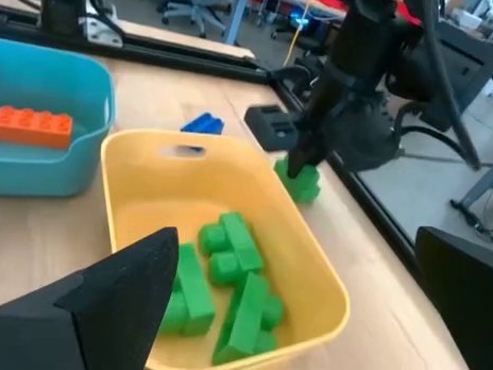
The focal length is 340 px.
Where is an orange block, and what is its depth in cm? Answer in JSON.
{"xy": [27, 127], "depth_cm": 31.5}
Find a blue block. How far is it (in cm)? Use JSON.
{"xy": [206, 124], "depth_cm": 43.9}
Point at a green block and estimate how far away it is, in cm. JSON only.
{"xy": [301, 186], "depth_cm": 40.3}
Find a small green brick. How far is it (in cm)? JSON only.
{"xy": [237, 346], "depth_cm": 21.9}
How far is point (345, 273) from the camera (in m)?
0.353
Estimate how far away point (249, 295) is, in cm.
25.3
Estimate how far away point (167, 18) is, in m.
3.238
